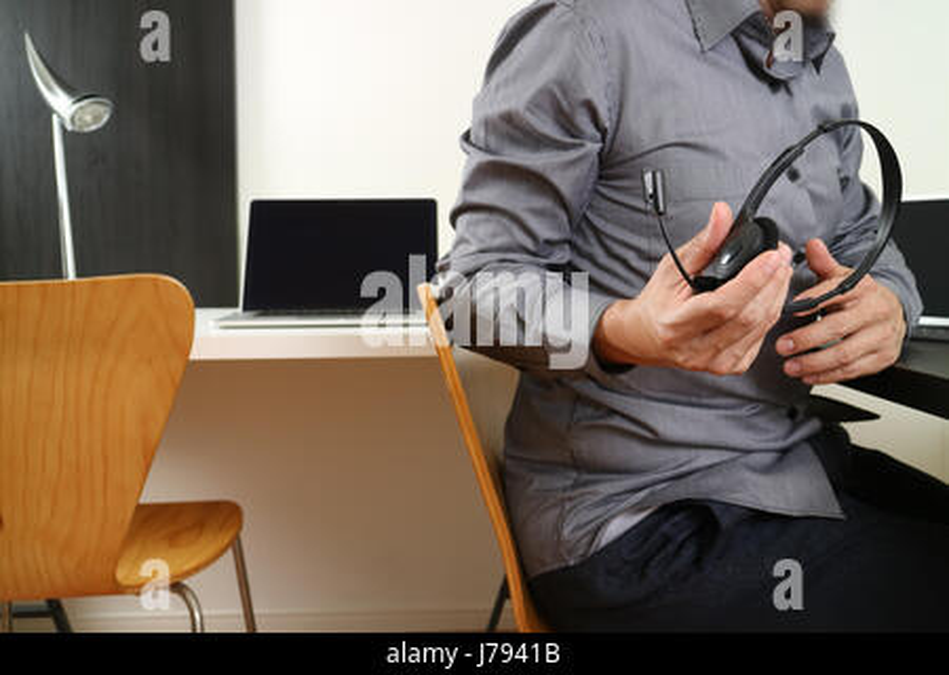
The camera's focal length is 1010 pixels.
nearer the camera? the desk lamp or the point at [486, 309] the point at [486, 309]
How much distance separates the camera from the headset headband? 0.9 metres
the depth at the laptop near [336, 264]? 1.6 metres
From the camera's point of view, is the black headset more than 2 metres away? no
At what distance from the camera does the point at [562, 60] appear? 1.0 metres
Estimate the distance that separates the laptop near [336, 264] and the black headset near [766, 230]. 0.9 metres
